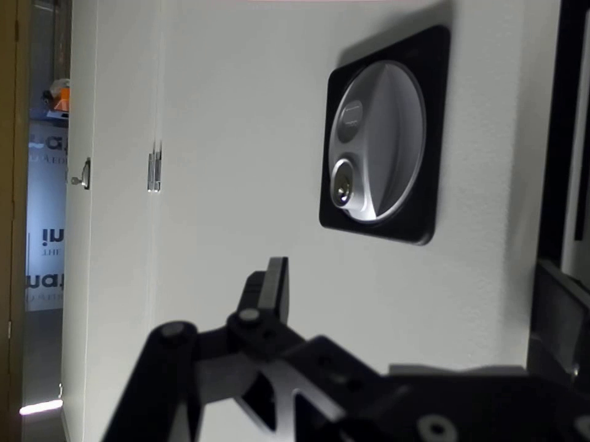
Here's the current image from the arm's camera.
Farther one, the door near (239,202) or the surface at (133,309)? Return JSON.
Answer: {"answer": "surface at (133,309)"}
Does the camera see the surface at (211,213) at a greater distance than the surface at (216,345)? Return JSON.
Answer: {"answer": true}
How far away from the viewer does the surface at (155,249) sit? Report lengths in m. Return JSON.
Answer: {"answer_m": 0.705}
Depth reading at the surface at (18,137)? Report lengths in m. Return JSON.
Answer: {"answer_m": 2.475}
